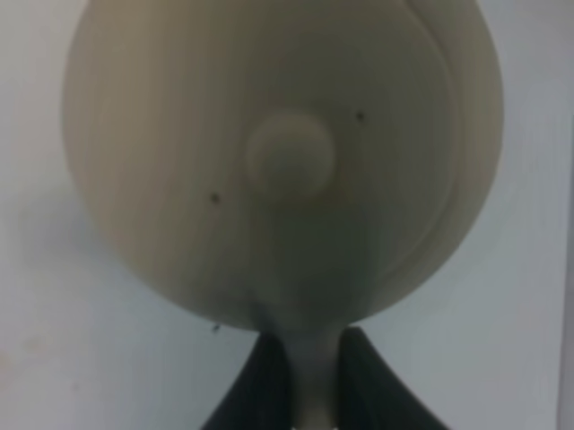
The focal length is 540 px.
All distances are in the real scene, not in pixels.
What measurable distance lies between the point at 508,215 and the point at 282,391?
0.226m

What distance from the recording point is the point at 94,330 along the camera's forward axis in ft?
0.630

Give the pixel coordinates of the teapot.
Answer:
(283, 160)

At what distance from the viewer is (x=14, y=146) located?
0.511 ft

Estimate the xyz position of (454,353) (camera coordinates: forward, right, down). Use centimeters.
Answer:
(31.4, 9.4, 7.9)

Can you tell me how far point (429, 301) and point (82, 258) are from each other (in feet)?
0.573

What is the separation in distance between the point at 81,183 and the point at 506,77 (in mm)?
187

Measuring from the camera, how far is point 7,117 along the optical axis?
15.2 centimetres

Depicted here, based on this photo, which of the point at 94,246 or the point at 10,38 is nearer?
the point at 10,38

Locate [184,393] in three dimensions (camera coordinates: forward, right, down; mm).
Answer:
(225, -43, 73)

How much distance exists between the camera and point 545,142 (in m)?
0.281

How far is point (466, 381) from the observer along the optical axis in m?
0.332

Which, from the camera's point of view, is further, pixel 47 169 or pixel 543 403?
pixel 543 403

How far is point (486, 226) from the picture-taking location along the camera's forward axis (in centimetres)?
28.1

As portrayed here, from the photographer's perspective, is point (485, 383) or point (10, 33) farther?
point (485, 383)

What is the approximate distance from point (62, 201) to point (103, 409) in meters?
0.087

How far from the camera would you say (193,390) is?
22.7cm

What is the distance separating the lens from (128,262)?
0.182 m
